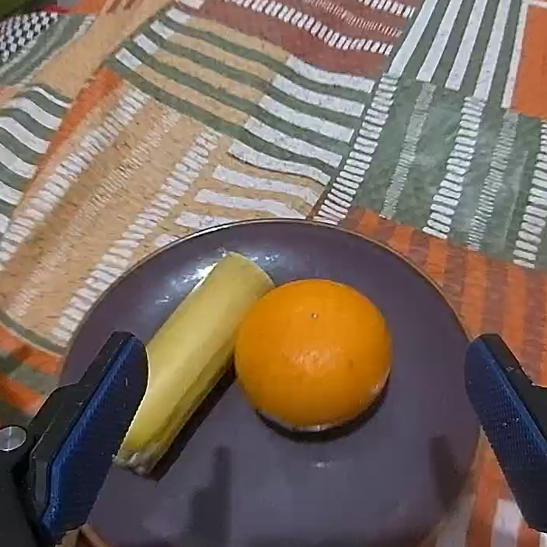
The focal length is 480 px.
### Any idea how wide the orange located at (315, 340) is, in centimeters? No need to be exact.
6 centimeters, roughly.

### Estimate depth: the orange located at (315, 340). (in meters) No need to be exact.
Maybe 0.17 meters.

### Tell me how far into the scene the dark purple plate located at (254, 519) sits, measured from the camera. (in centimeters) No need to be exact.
Around 16 centimeters.

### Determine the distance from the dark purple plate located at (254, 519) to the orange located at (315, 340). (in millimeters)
It's about 78 millimeters.

